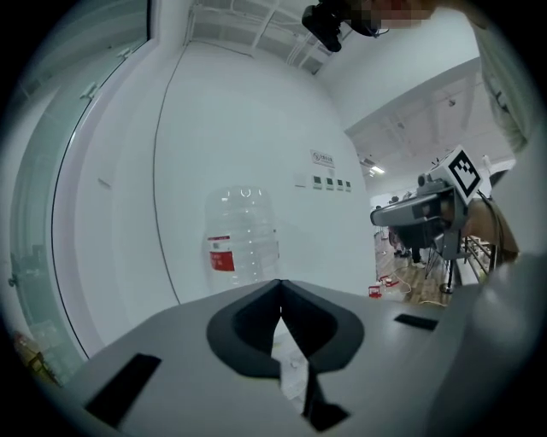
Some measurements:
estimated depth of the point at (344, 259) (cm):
95
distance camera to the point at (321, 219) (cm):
87
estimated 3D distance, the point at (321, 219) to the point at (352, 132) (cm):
133
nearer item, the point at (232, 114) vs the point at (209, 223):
point at (209, 223)
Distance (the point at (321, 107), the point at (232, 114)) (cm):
111
